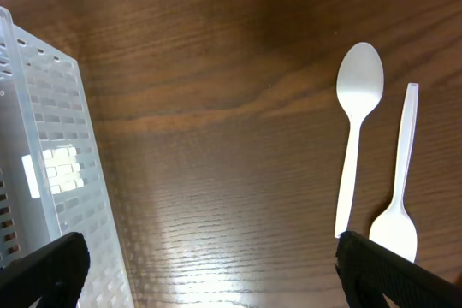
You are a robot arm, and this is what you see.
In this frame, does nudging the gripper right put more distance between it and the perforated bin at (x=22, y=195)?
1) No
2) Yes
2

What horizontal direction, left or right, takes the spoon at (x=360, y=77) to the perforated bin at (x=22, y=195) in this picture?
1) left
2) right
1

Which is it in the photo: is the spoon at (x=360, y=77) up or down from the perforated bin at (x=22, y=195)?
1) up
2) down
1

